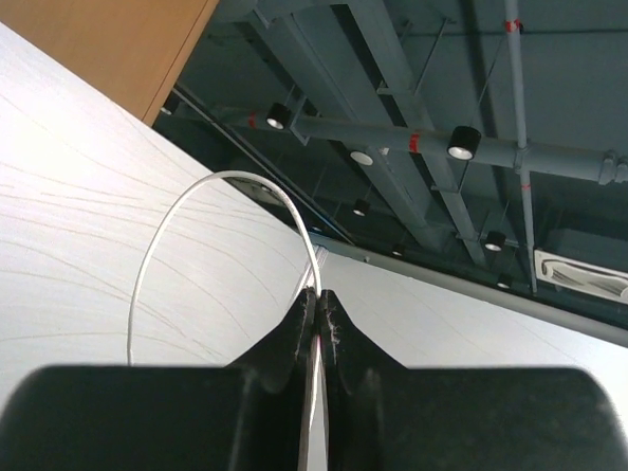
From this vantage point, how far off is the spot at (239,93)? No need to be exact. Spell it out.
thirteen feet
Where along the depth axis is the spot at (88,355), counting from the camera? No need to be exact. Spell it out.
two feet
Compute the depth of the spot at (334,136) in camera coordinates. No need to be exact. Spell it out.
eleven feet
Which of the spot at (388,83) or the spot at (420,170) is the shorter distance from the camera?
the spot at (388,83)
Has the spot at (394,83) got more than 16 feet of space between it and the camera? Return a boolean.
false
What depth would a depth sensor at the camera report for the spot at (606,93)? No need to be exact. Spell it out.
eight feet
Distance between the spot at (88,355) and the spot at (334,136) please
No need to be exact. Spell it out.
nine feet
